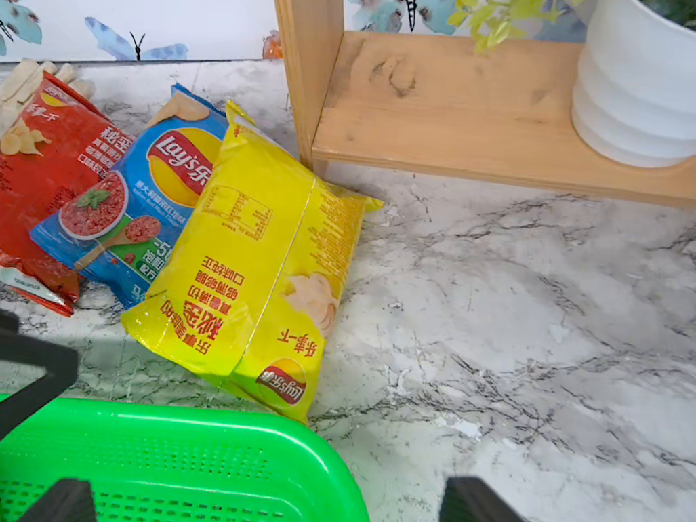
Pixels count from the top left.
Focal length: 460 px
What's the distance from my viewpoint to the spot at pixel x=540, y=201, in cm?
47.0 cm

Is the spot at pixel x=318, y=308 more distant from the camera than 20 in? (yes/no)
no

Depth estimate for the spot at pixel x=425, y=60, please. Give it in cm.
44.5 cm

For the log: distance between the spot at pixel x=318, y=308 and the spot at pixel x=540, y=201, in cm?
24.2 cm

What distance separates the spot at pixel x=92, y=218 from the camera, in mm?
352 mm

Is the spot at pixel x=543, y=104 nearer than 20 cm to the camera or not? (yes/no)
no

